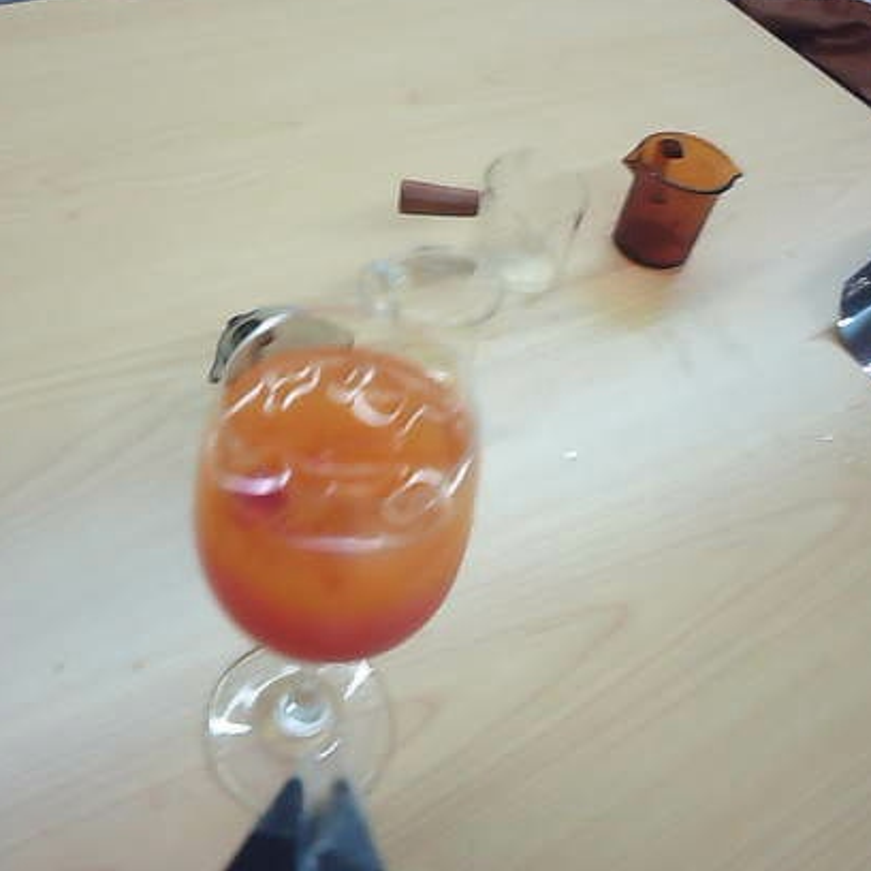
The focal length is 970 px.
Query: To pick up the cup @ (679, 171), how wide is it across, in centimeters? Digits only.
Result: 4.9
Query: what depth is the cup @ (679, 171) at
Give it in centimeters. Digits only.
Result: 58.5
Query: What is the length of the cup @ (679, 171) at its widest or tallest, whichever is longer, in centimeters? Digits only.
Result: 8.2
